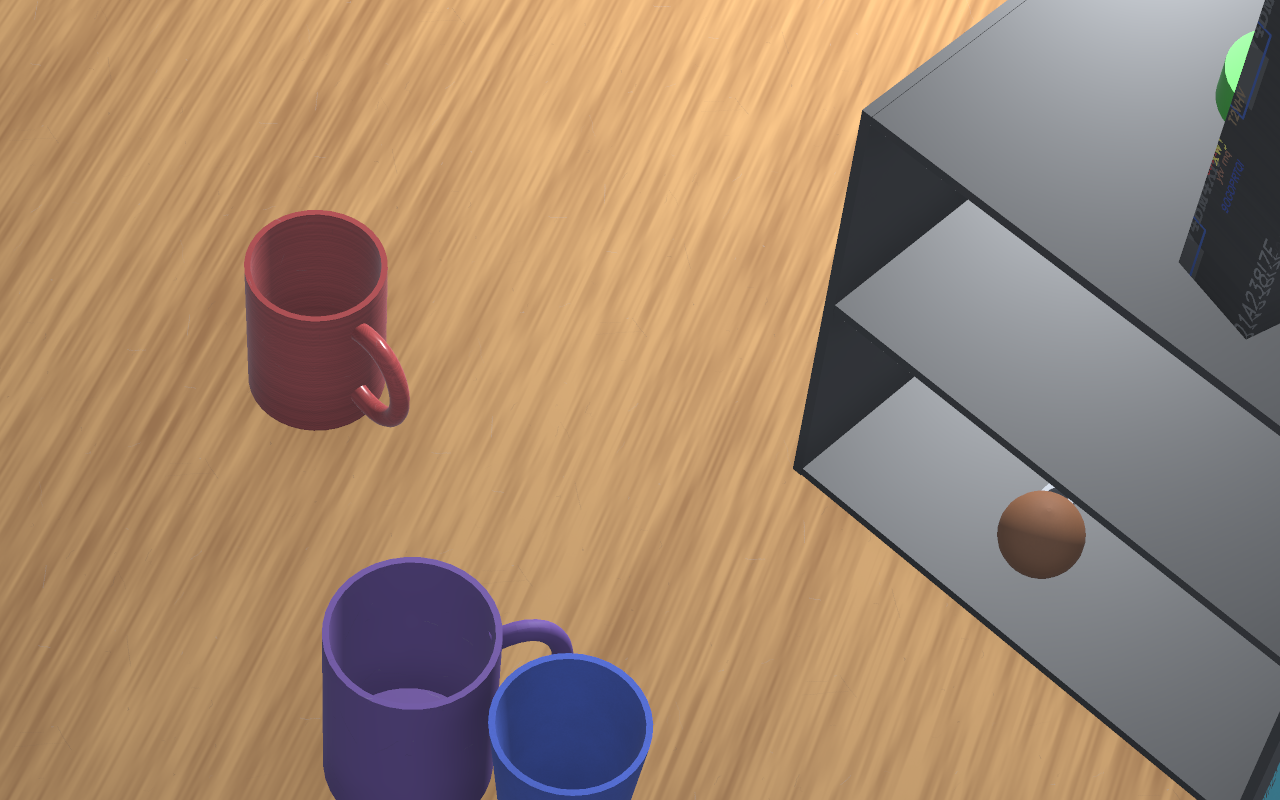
Operator: Find the distance between the ball @ x=1041, y=534 and the camera. (in m) Number only.
Robot: 1.56
Operator: Tell me if the mug @ x=414, y=659 is beyond 4 metres from the camera. Reply YES or NO.
Robot: NO
Operator: Tell me the distance from the viewpoint to point x=923, y=142. (in m) Number only.
Robot: 1.40
Operator: how far away is the ball @ x=1041, y=534 from the mug @ x=414, y=659
(in m) Number only.
Robot: 0.31
Operator: Along the viewing direction, how far away is point x=1015, y=420, in m? Number only.
Robot: 1.48
Operator: is point x=430, y=760 closer than 0.67 metres to the camera
Reply YES or NO.
Robot: NO
Operator: Tell me the distance between the camera and point x=273, y=263. (in m) Number only.
Robot: 1.60
